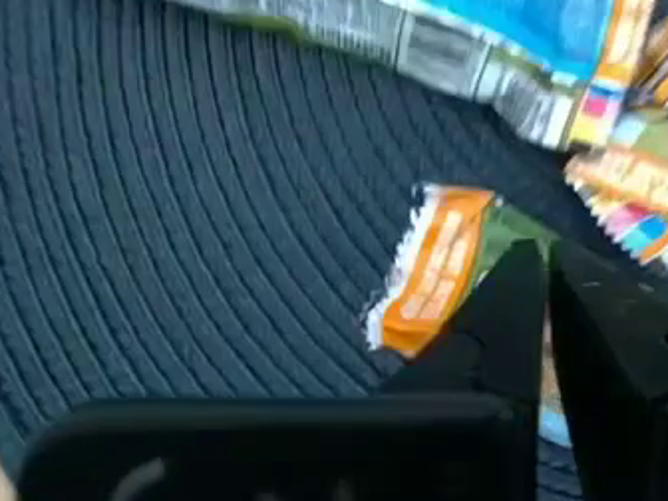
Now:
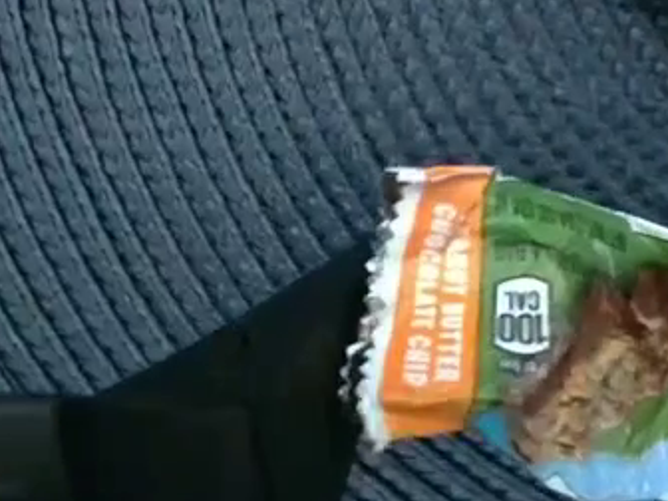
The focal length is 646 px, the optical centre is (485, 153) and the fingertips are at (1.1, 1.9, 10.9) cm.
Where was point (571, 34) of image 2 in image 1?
[438, 141]
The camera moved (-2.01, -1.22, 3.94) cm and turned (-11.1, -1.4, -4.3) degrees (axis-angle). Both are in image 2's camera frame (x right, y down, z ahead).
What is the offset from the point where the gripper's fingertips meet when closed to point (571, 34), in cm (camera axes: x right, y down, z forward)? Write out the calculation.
In image 1: (438, 141)
Lens distortion: small
Without the rotation = (438, 141) rotated by (11.1, 1.4, 4.3) degrees = (459, 11)
Shift in x = 459 − 571 = -112 px
Pixels from centre = 459 − 485 = -26 px
Depth = (focal length × move right − pixels from centre × move ahead) ÷ shift = (646 × (-2.01) − (-26) × 3.94) ÷ (-112) = (-1298.46 − (-102.44)) ÷ (-112) = -1196.02 ÷ (-112) = 10.7 cm
Right of the camera = (x − centre x) × depth ÷ focal length = (571 − 485) × 10.7 ÷ 646 = 1.4 cm
Down from the camera = (y − centre y) × depth ÷ focal length = (34 − 153) × 10.7 ÷ 646 = -2.0 cm
From the fingertips = (right, down, depth) − fingertips = (1.4, -2.0, 10.7) − (1.1, 1.9, 10.9) = (0.3, -3.9, -0.2) cm
Would the fingertips close on that exact spot? no
